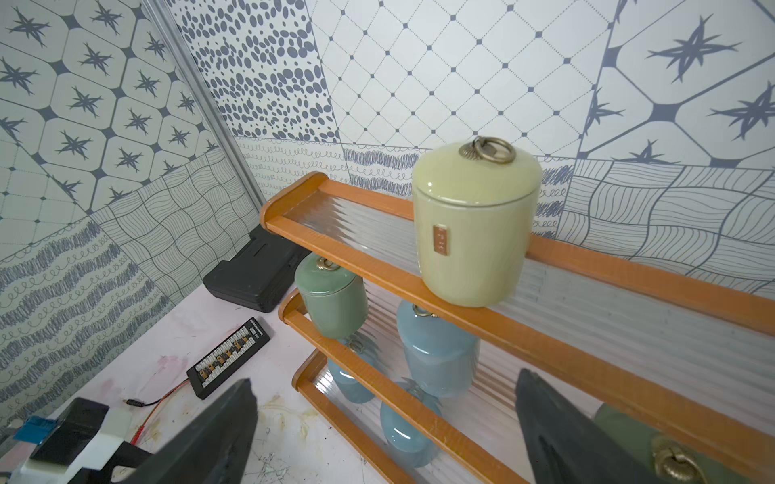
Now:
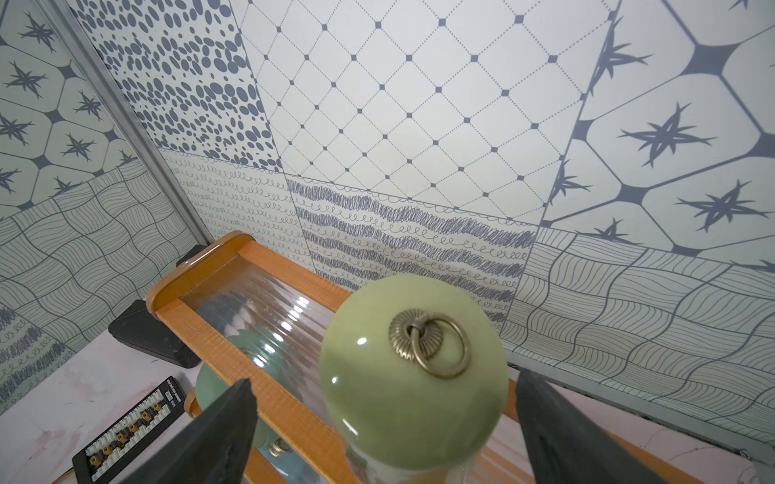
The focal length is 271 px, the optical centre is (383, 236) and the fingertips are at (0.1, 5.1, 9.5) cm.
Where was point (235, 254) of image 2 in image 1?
[316, 189]
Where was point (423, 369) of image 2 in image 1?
[484, 159]
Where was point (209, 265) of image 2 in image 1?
[299, 194]
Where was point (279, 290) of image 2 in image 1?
[354, 210]
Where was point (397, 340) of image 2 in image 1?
[466, 150]
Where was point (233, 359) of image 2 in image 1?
[331, 244]
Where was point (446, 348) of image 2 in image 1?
[498, 153]
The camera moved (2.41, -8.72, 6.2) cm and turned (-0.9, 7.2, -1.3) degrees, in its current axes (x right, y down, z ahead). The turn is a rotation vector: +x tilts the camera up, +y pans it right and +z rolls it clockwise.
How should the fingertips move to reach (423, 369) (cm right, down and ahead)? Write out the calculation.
In image 1: (484, 159)
Lens distortion: small, but non-square pixels can throw off triangulation
Depth by eye ≈ 9.9 cm
Right of the camera ≈ 1.4 cm
Down from the camera ≈ 4.5 cm
From the fingertips = (right, down, depth) - fingertips = (1.4, 4.5, 9.9) - (0.1, 5.1, 9.5) = (1.3, -0.6, 0.4) cm
Between the fingers? maybe
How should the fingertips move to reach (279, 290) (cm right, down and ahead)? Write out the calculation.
In image 1: (354, 210)
Lens distortion: small
Corrected for the turn = (354, 210) rotated by (0.9, -7.2, 1.3) degrees = (319, 204)
Parallax in y = 204 - 290 = -86 px
Pixels from centre = 204 - 236 = -32 px
Depth = (focal length * move down - pixels from centre * move ahead) / parallax = (271 * (-8.72) - (-32) * 6.2) / (-86) = (-2363.12 - (-198.4)) / (-86) = -2164.72 / (-86) = 25.2 cm
Right of the camera ≈ -9.6 cm
Down from the camera ≈ 4.6 cm
From the fingertips = (right, down, depth) - fingertips = (-9.6, 4.6, 25.2) - (0.1, 5.1, 9.5) = (-9.7, -0.5, 15.7) cm
Between the fingers? no
